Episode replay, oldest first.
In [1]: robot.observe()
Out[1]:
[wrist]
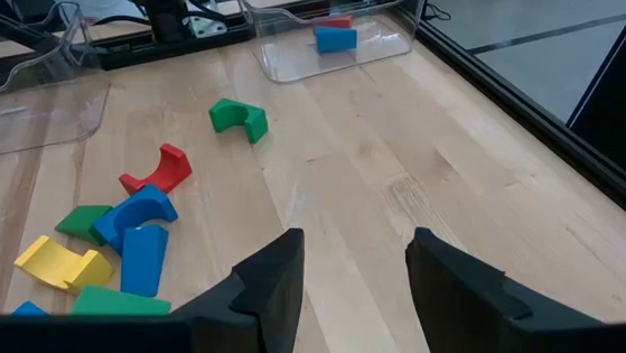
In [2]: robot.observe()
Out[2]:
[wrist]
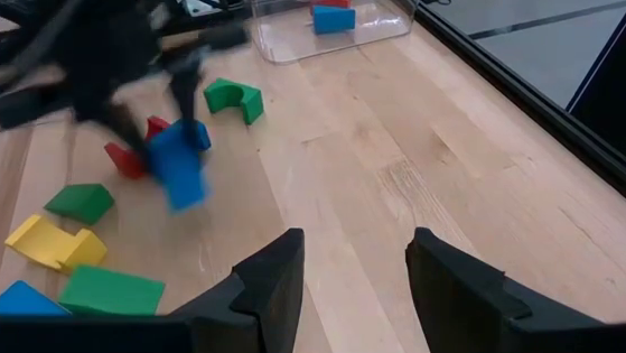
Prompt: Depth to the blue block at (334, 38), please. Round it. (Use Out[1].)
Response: 48 centimetres.

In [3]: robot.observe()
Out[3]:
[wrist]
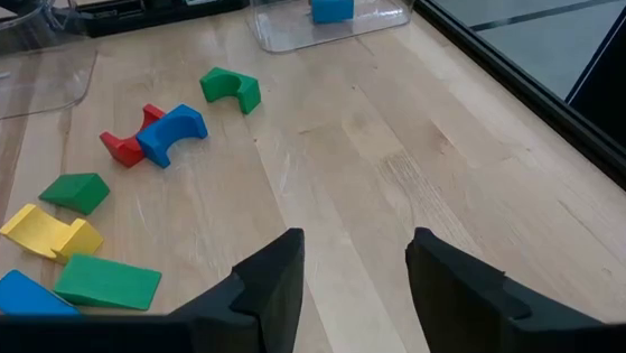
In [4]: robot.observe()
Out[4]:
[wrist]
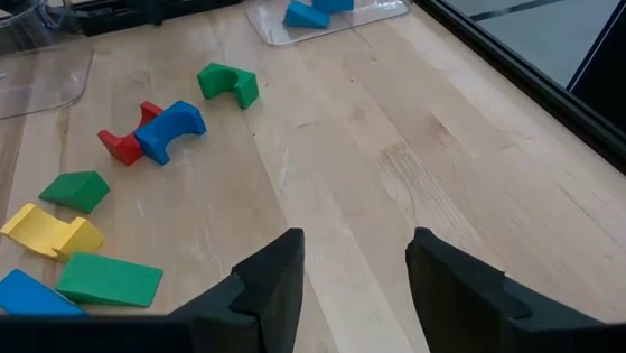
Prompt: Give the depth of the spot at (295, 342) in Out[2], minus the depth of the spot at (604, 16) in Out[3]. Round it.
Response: -191 centimetres.

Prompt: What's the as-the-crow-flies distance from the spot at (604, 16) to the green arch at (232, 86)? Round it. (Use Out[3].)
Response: 273 centimetres.

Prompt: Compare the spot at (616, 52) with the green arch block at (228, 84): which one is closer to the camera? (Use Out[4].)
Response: The green arch block at (228, 84).

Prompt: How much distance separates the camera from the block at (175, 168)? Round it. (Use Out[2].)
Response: 29 centimetres.

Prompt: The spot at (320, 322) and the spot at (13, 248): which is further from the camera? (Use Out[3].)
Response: The spot at (13, 248).

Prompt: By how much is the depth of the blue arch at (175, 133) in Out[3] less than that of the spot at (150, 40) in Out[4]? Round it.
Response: 14 centimetres.

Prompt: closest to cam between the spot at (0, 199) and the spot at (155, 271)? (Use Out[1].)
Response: The spot at (155, 271).

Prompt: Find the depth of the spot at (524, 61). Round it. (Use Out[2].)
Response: 196 centimetres.

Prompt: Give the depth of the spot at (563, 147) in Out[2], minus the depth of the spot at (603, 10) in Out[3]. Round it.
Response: -184 centimetres.

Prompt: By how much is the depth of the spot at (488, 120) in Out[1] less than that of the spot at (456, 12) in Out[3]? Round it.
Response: 185 centimetres.

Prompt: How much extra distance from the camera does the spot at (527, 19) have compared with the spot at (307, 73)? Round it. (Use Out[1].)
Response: 189 centimetres.

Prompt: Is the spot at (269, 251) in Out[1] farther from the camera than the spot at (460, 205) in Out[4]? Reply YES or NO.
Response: NO.

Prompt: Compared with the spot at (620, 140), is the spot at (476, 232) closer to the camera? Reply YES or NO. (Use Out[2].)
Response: YES.

